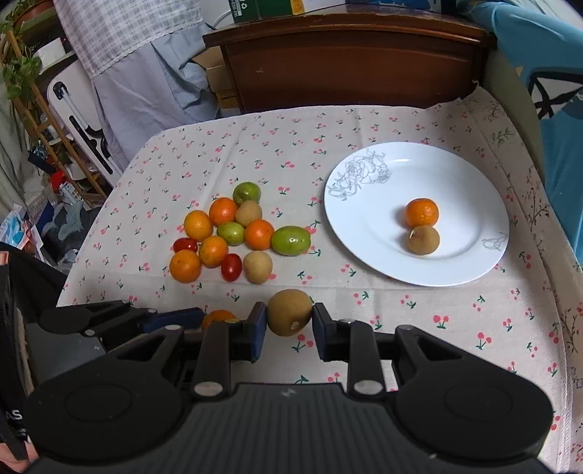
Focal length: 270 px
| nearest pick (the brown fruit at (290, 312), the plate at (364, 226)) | the brown fruit |
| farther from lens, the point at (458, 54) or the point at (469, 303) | the point at (458, 54) |
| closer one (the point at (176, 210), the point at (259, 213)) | the point at (259, 213) |
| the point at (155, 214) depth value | 338 mm |
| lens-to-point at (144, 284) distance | 272 mm |
